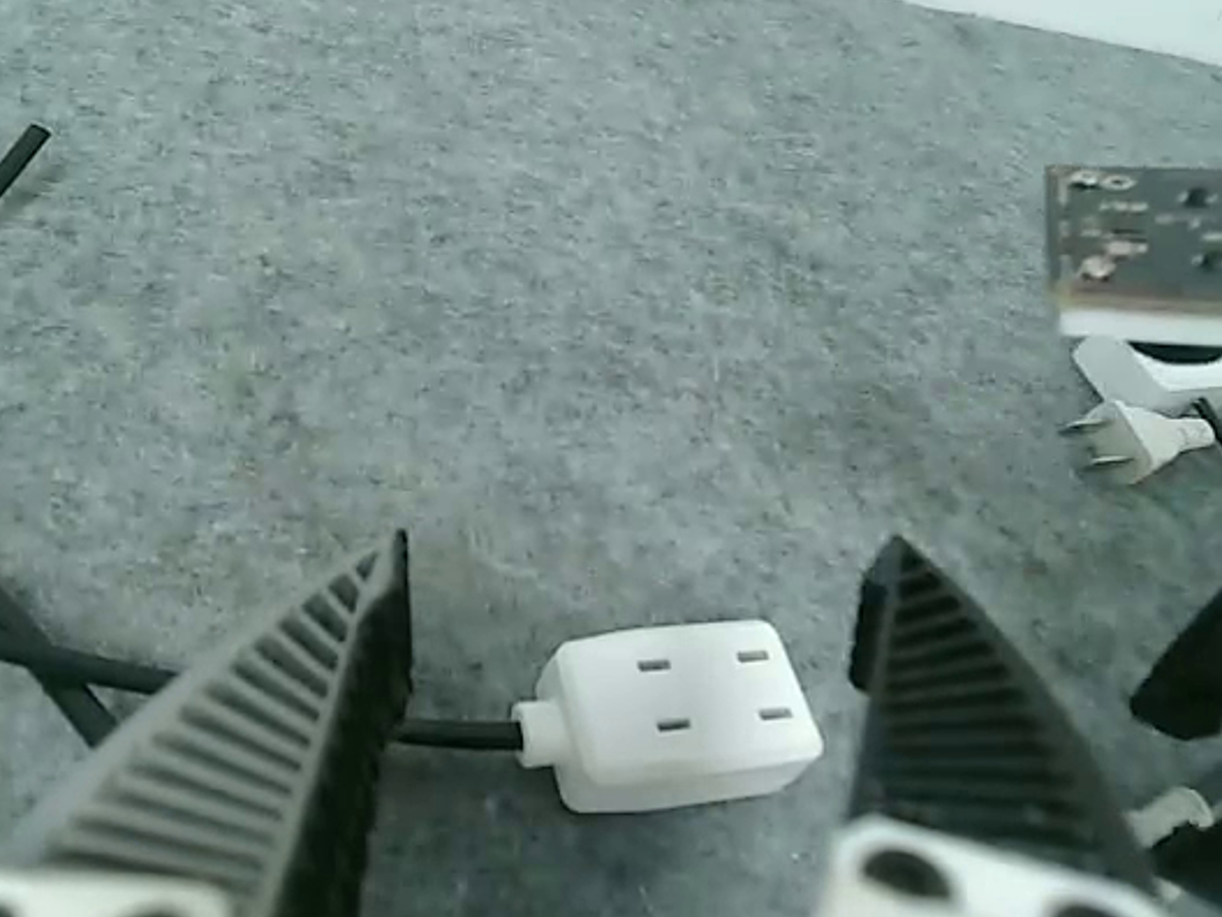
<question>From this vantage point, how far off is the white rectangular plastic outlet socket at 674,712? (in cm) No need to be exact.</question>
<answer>19 centimetres</answer>
